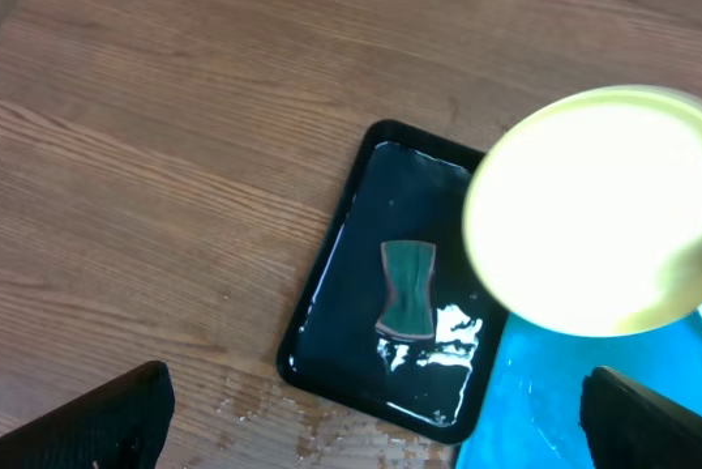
The black tray near 412,383: how wide?
0.193 metres.

Actual length of the black tray near 412,383, please.
0.277 metres.

What's the camera's distance to the black tray near 412,383?
0.405 metres.

